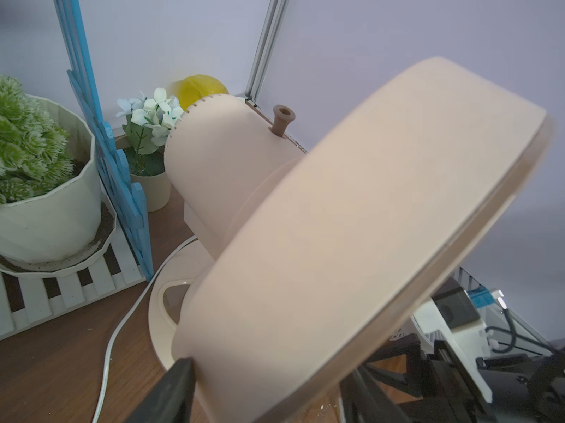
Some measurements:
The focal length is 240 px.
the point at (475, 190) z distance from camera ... 2.3 in.
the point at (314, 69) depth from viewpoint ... 25.6 in.
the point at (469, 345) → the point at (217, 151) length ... 10.0 in.
